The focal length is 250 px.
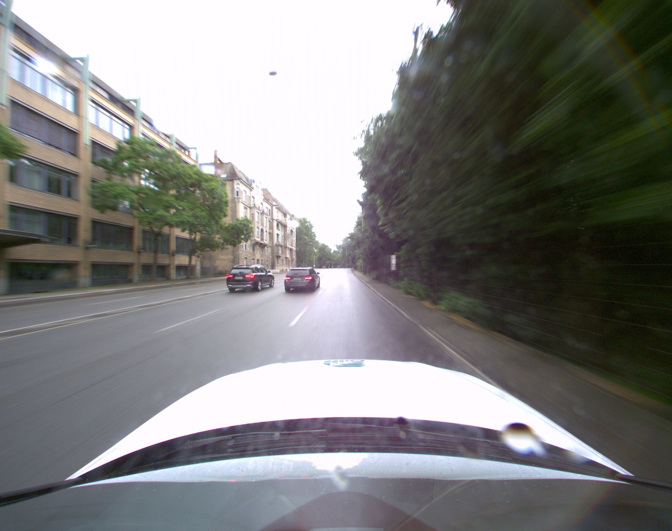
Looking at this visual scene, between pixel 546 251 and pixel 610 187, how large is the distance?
2.06 m

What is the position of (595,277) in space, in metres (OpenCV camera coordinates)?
(3.11, 0.16, 3.07)

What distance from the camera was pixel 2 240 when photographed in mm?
17021

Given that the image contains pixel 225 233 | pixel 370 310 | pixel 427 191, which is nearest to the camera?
pixel 427 191

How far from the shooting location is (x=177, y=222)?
23.9 m

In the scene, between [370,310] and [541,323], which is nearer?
[541,323]

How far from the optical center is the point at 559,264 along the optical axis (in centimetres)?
433

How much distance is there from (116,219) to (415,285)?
109 feet

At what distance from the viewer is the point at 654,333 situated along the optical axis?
3.29m

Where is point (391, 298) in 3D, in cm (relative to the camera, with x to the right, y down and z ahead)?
(208, 138, 1030)

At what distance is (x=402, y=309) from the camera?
758cm

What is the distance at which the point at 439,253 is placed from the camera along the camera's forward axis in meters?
5.89

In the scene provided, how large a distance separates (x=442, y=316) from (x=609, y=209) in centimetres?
496

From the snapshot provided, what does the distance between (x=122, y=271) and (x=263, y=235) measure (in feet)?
100

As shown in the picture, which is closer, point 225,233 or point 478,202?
point 478,202

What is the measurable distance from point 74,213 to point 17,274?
8755mm

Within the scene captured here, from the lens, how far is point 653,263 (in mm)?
3067

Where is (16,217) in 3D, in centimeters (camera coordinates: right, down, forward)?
(-2541, -360, 1968)

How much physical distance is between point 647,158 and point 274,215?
240ft

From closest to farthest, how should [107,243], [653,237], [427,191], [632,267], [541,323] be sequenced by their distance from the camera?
[653,237], [632,267], [541,323], [427,191], [107,243]

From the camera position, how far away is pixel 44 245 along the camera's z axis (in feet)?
68.8

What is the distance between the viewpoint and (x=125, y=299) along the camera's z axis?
41.9ft

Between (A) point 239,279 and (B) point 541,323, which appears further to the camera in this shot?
(A) point 239,279
